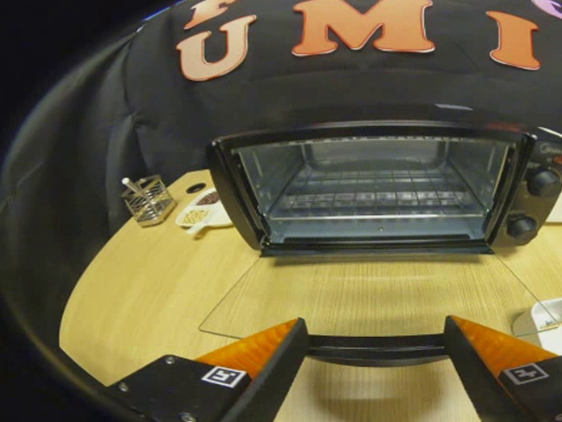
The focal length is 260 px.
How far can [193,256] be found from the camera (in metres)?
0.425

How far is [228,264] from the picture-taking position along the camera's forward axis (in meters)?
0.383

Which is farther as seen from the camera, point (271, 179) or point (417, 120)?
point (271, 179)

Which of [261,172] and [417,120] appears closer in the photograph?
[417,120]

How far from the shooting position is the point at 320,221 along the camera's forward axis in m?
0.352

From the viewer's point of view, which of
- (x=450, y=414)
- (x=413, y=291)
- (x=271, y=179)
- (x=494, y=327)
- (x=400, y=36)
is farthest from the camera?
(x=400, y=36)

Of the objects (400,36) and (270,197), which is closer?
(270,197)

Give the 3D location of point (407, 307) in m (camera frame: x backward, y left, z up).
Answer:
(-0.240, -0.129, -0.119)

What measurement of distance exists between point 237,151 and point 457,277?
29.9 centimetres

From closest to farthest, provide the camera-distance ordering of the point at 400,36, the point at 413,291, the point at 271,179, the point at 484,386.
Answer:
the point at 484,386 → the point at 413,291 → the point at 271,179 → the point at 400,36

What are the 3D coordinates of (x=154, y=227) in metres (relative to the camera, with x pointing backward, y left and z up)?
(-0.562, 0.300, -0.034)

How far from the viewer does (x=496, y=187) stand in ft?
0.683

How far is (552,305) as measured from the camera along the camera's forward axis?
14.0 centimetres

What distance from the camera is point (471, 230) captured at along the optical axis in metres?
0.261

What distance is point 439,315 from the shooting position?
0.217 metres

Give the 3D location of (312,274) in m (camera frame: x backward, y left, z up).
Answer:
(-0.324, -0.037, -0.091)

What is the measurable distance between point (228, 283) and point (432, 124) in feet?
1.069

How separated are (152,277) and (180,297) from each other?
0.097 m

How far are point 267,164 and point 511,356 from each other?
32.7 cm

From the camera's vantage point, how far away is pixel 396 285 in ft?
0.887

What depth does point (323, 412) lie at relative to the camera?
169 millimetres

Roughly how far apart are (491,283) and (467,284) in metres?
0.032

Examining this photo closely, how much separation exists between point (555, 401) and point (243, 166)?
0.310m
